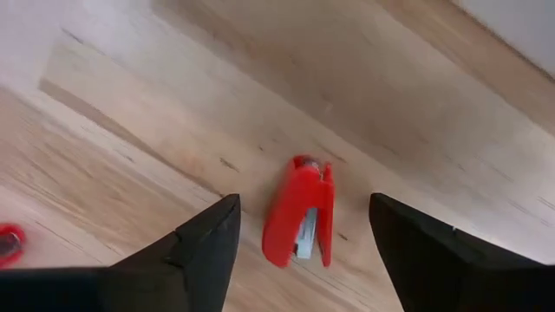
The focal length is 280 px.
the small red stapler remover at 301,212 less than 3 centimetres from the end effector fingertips Yes.
